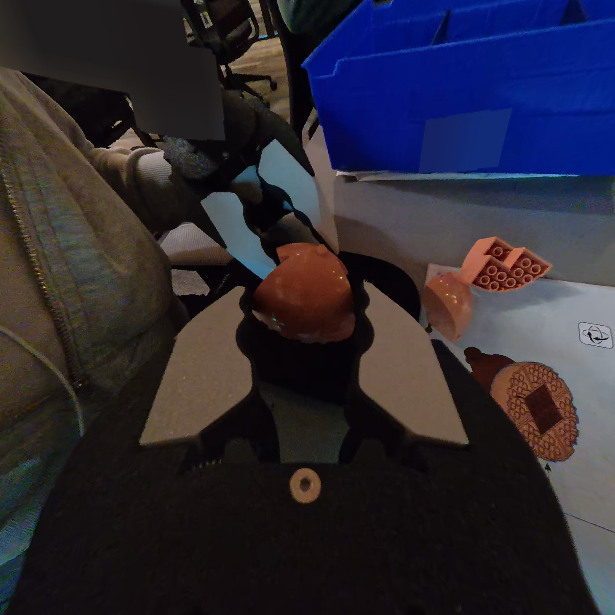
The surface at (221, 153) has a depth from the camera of 19 cm.
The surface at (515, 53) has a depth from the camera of 18 cm.
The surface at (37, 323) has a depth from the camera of 15 cm.
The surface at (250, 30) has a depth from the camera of 196 cm.
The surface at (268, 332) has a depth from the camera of 21 cm.
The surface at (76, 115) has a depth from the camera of 137 cm.
